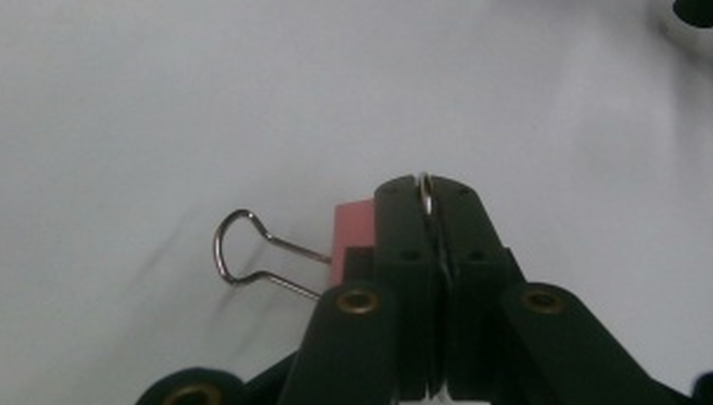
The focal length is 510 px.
From where the picture was taken, the pink binder clip at pixel column 351, row 234 is about 0.103 m away.
Along the camera's viewing axis, point column 704, row 330 is 0.169 m out.
A straight line from the pink binder clip at pixel column 351, row 234 to point column 664, row 274 would be 0.135 m long.
The camera sees point column 502, row 149 at a depth of 0.187 m.
The estimated depth of point column 349, row 342 from the camera is 0.063 m.
The camera sees point column 577, row 269 at a depth of 0.166 m.
Point column 685, row 264 appears at a camera distance of 0.183 m.
The range from the camera to point column 664, row 274 is 0.178 m.
